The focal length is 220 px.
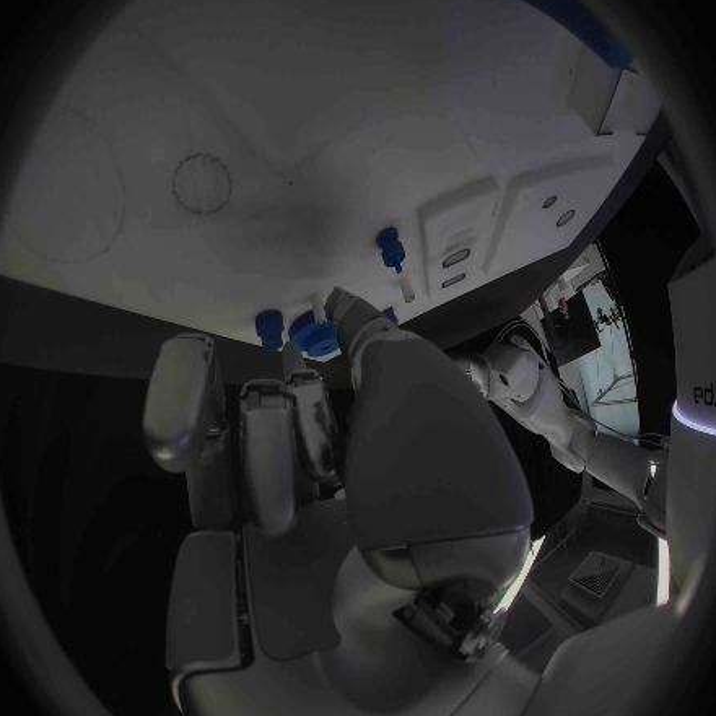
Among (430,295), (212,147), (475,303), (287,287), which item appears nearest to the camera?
(212,147)

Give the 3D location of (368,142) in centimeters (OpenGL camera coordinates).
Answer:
(0.5, 7.3, -7.6)

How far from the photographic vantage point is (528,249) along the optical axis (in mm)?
191

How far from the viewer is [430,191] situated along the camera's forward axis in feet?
0.358

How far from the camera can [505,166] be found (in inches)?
3.86

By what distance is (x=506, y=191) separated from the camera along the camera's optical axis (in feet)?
0.375

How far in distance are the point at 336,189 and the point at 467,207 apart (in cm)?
8.2

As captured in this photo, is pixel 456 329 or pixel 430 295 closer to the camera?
pixel 430 295

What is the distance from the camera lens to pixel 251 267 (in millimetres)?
116

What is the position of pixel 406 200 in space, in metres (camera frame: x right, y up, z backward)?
(0.028, 0.072, -0.112)

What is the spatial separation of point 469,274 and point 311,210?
0.167 metres

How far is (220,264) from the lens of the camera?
103 millimetres

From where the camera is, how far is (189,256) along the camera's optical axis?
0.088 m

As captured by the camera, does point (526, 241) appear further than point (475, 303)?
No

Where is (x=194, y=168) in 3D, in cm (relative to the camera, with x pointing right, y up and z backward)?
(-6.0, 5.7, -5.6)

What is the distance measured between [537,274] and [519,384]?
15.6cm

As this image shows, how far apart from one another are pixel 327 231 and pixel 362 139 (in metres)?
0.048

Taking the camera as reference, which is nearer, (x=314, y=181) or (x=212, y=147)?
(x=212, y=147)

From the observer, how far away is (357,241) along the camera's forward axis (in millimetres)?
130

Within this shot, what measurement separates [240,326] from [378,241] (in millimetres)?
119

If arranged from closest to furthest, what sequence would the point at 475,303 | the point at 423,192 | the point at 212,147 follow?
the point at 212,147 < the point at 423,192 < the point at 475,303

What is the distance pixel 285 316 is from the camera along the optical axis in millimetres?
176

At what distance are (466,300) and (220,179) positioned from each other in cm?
31.3
